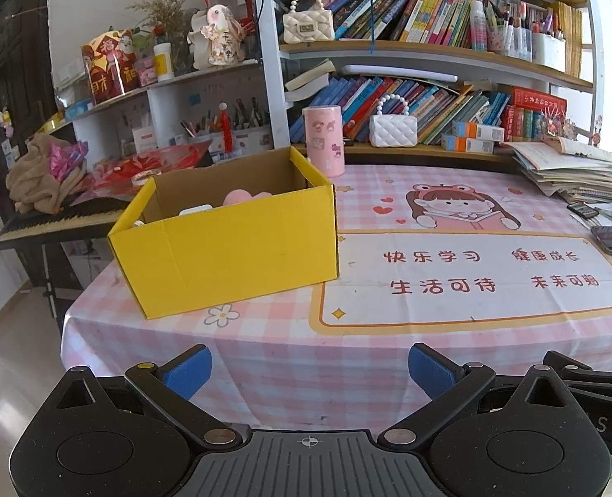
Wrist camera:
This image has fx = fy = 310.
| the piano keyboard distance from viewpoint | 26.8 in |
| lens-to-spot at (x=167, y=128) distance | 35.4 in |
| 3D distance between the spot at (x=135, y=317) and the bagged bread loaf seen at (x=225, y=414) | not in the image |
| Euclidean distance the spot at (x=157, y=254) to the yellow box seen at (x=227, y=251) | 2.9 in |
